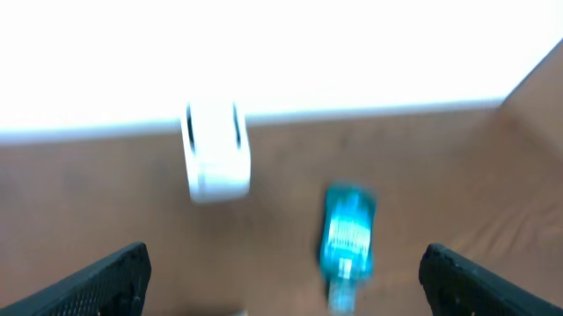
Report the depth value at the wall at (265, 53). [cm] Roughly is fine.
Maybe 44 cm.

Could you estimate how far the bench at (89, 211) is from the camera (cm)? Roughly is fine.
Approximately 38 cm.

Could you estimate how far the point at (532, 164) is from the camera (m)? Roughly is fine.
That's 0.63 m.

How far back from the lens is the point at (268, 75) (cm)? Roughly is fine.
Its depth is about 47 cm.

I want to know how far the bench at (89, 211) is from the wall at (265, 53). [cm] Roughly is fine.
That's roughly 33 cm.

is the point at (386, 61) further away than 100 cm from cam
nope

